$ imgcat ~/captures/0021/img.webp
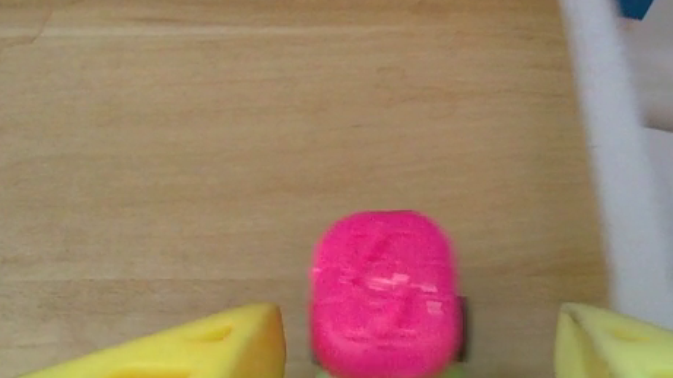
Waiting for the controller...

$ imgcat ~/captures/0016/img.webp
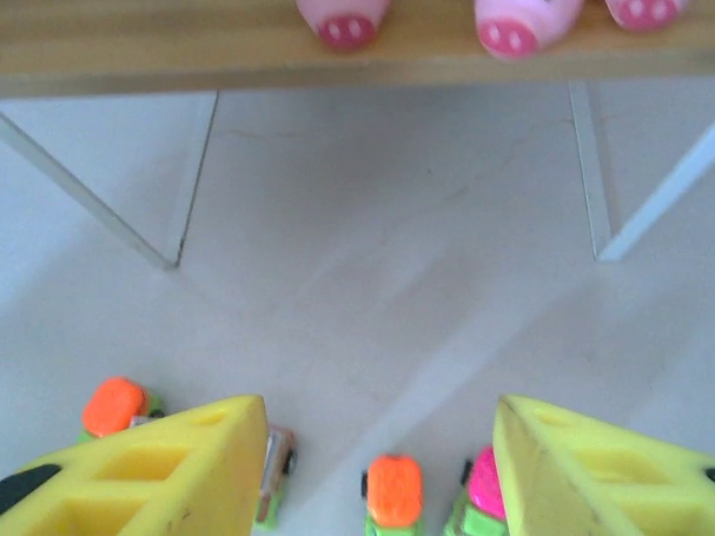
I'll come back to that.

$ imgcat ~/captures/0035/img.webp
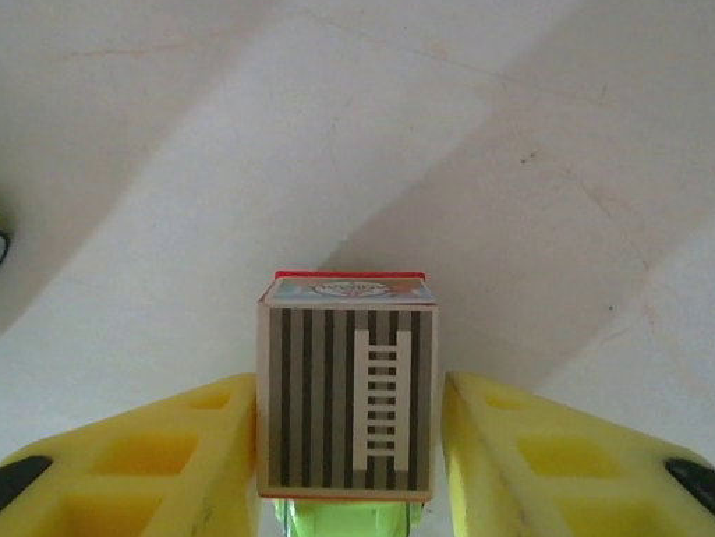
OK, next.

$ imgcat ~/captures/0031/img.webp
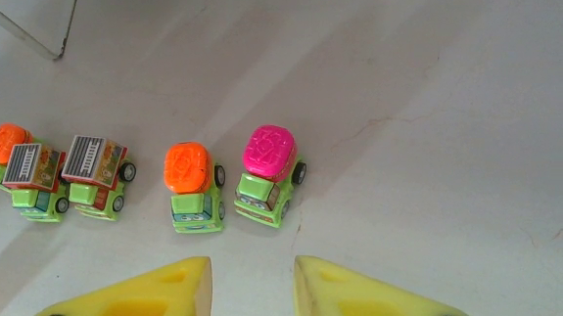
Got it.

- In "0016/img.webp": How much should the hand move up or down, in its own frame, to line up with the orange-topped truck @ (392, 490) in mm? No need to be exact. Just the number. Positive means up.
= -119
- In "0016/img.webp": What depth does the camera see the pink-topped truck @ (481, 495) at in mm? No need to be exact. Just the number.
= 209
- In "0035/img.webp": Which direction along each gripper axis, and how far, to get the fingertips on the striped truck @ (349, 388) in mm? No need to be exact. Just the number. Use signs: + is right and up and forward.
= [-1, 15, -12]
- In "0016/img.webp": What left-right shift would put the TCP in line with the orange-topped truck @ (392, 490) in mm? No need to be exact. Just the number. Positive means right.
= 6
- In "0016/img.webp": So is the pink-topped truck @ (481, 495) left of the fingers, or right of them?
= right
